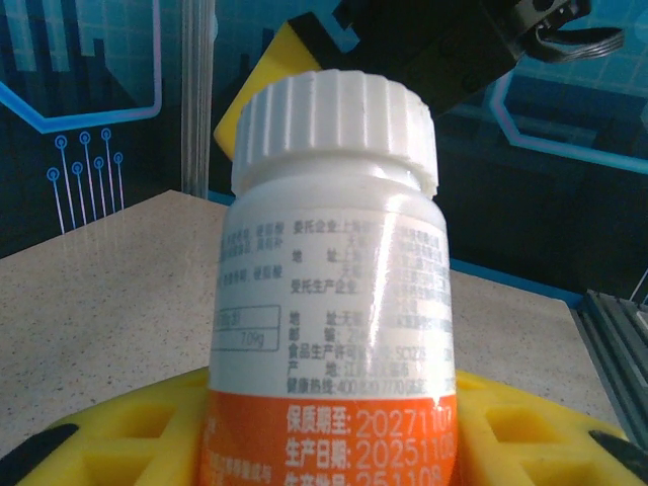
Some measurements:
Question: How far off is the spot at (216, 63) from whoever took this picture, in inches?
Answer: 27 in

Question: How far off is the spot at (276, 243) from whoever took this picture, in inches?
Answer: 2 in

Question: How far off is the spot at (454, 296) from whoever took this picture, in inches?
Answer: 22 in

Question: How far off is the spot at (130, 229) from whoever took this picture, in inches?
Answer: 23 in

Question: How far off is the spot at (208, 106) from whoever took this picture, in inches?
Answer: 28 in

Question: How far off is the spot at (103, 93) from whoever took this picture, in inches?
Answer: 22 in

